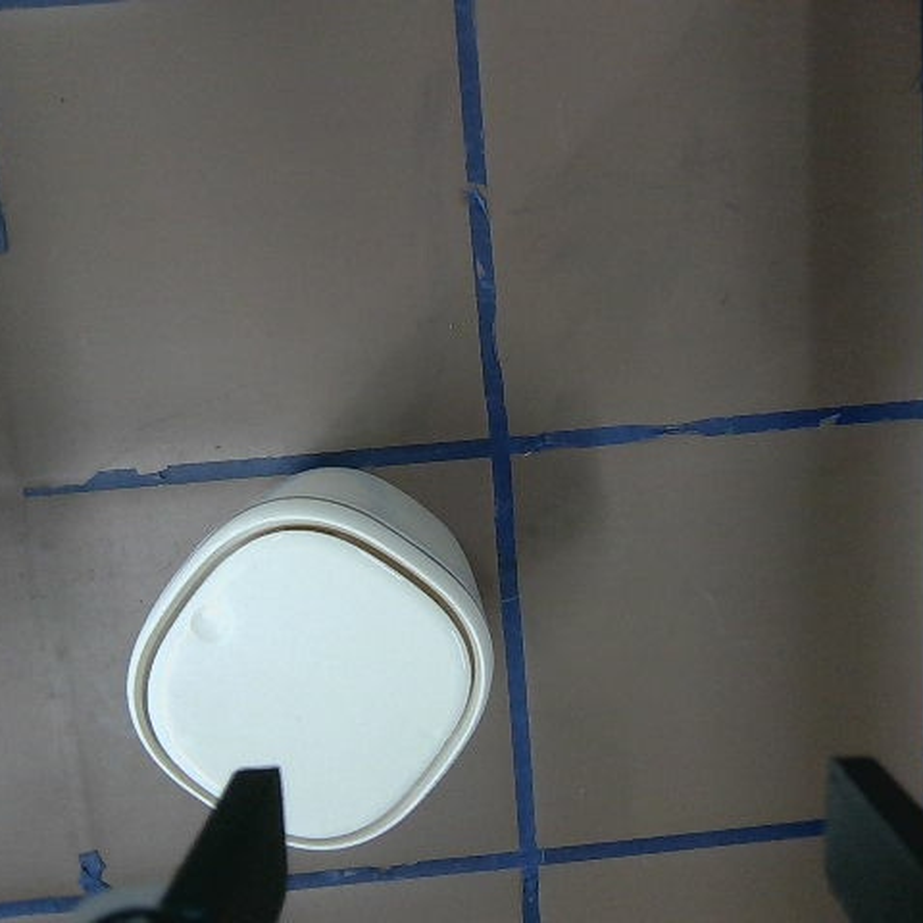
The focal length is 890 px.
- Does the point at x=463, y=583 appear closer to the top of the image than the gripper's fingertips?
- Yes
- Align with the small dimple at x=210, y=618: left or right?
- Left
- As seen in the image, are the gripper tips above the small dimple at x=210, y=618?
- No
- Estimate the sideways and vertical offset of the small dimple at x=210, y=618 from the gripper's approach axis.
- 11.6 cm left, 2.1 cm down
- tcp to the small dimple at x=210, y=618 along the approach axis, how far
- Approx. 17.7 cm
